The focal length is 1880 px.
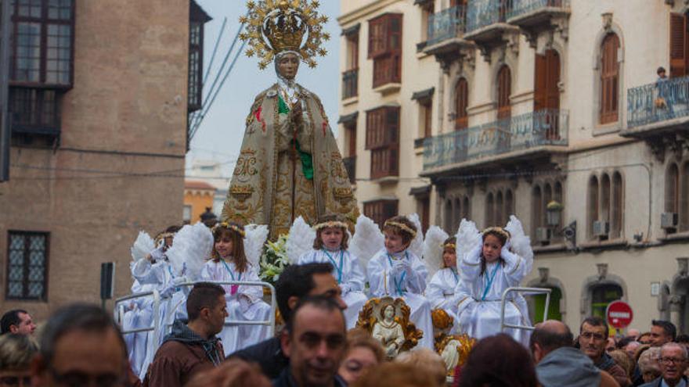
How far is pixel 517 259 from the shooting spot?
1781cm

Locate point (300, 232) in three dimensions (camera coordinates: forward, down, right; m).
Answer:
(18.19, 0.38, -0.43)

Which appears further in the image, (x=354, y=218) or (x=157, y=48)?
(x=157, y=48)

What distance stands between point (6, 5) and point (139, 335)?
1468 cm

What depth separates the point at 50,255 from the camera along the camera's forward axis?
4475 cm

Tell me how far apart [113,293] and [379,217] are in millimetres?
13603

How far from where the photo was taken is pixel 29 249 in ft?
147

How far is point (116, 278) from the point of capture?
1764 inches

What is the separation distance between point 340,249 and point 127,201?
28471 millimetres

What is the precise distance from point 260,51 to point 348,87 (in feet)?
122

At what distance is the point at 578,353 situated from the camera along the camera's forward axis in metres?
10.9

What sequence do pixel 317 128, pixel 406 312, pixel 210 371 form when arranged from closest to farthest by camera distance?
pixel 210 371, pixel 406 312, pixel 317 128

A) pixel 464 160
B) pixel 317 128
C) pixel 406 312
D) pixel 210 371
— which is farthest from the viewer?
pixel 464 160

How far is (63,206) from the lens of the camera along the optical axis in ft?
148

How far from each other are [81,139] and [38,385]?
38953 mm

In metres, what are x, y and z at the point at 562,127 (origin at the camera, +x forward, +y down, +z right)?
(45.50, -1.59, 5.27)

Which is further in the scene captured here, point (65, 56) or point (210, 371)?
point (65, 56)

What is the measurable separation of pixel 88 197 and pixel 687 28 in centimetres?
1488

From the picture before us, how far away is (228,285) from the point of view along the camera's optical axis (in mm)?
17312

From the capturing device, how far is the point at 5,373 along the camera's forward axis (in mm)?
8727

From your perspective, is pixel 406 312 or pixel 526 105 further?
pixel 526 105

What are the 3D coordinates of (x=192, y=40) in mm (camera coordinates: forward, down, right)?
(50438, -4110, -4079)

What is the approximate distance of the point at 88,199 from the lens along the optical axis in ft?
149
